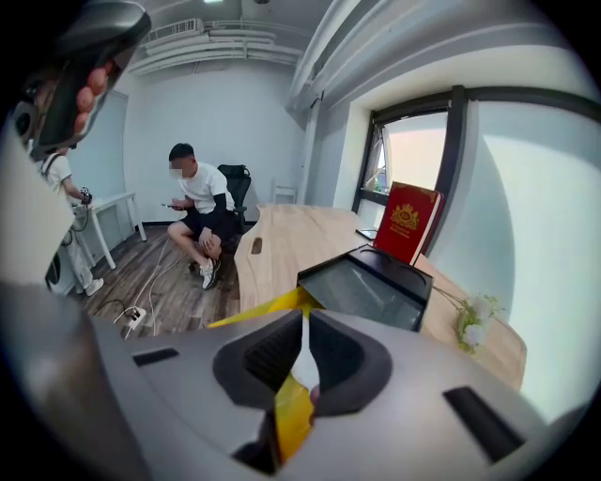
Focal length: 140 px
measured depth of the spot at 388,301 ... 219 millimetres.
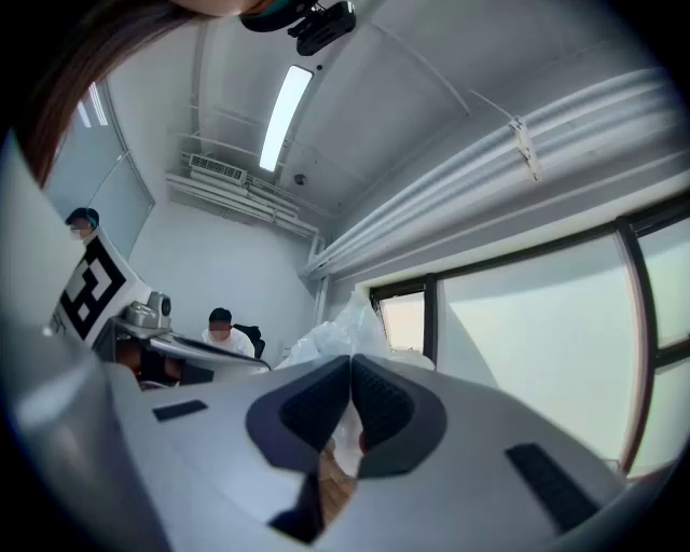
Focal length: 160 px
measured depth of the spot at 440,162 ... 1300 millimetres.
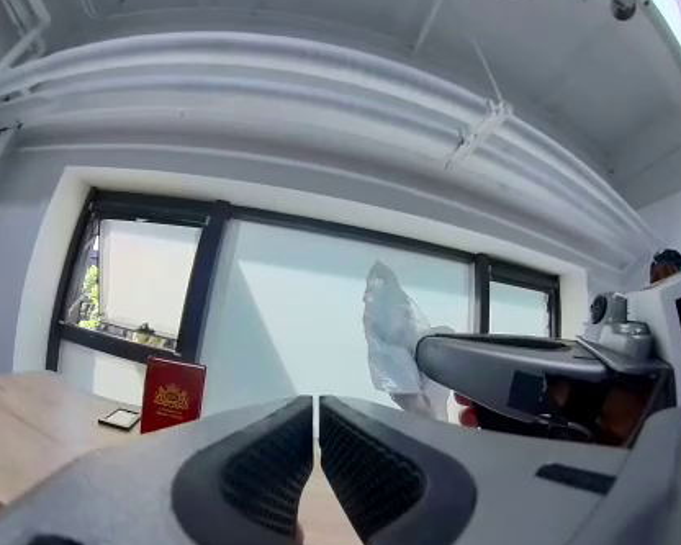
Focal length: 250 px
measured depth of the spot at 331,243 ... 1439 millimetres.
